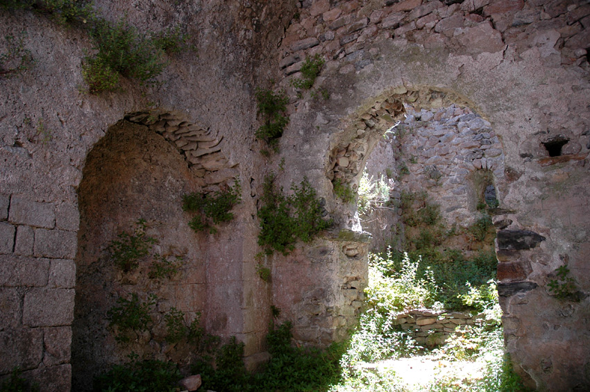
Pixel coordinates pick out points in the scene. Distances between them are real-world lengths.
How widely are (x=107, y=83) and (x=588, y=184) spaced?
14.1 ft

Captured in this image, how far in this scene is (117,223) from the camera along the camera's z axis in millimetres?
4613

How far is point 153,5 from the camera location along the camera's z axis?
4492mm

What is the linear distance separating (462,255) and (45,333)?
785 centimetres

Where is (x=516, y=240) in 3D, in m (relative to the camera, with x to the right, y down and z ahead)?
(2.09, 0.42, 4.20)

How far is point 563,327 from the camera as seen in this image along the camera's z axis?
383cm

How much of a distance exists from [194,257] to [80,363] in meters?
1.63

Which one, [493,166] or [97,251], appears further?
[493,166]

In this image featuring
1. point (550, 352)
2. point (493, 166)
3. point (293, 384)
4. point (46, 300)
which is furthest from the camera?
point (493, 166)

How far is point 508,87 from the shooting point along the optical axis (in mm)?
4438

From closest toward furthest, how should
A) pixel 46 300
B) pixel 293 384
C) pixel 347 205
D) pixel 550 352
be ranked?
pixel 46 300 < pixel 550 352 < pixel 293 384 < pixel 347 205

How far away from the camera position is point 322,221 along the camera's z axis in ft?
17.1

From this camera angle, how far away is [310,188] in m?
5.36

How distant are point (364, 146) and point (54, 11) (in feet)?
12.1

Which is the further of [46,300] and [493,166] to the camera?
[493,166]

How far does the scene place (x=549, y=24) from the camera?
4340 millimetres

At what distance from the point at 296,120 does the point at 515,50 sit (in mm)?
2553

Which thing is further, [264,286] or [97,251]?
[264,286]

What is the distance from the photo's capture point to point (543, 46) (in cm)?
432

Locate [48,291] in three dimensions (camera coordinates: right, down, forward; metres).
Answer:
(-1.78, 0.69, 3.21)

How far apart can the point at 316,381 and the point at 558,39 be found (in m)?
4.18

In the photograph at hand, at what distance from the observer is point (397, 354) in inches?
215

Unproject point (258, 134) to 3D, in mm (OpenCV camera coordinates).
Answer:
(-459, -770, 5602)
